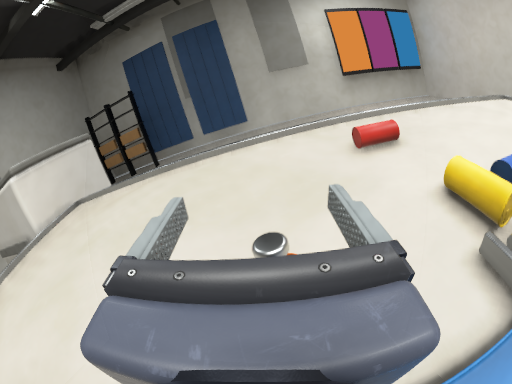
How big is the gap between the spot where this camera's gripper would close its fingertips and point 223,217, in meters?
0.270

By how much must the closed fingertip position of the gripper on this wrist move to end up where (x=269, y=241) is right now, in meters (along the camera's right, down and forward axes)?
(0.010, 0.029, -0.007)

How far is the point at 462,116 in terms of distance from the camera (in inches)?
22.52

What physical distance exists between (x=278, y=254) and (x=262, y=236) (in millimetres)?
23

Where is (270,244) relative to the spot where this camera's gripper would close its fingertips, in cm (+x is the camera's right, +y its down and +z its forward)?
(1.0, 3.0, -1.0)

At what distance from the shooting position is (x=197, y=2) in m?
4.583

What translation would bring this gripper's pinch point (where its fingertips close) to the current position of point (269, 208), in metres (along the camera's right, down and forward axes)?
(0.025, 0.023, 0.240)

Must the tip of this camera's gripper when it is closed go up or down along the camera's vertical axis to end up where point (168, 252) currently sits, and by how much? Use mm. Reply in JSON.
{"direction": "down", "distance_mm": 30}

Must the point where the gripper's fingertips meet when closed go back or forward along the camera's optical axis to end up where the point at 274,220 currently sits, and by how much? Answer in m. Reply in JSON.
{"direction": "forward", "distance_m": 0.201}

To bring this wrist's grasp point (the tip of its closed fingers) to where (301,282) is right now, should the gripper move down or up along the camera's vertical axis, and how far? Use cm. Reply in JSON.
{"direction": "down", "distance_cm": 2.1}

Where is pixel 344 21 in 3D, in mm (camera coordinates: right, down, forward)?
(2634, -5074, 4684)

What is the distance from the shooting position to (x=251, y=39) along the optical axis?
5209 mm

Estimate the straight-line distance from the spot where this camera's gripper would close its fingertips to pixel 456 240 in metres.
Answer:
0.263

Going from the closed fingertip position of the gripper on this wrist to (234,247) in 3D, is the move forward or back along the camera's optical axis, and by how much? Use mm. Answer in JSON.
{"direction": "forward", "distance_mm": 165}

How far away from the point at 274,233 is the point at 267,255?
0.073ft

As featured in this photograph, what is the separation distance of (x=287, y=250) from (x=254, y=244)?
0.082ft

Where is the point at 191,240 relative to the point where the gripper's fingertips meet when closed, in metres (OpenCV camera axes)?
(-0.118, 0.081, 0.214)

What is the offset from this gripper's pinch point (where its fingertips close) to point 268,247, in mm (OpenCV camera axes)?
(9, 32, -13)

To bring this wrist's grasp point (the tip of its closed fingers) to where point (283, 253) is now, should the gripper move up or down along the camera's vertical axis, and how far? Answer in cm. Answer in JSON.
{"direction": "down", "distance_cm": 3.6}

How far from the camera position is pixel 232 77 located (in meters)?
5.586
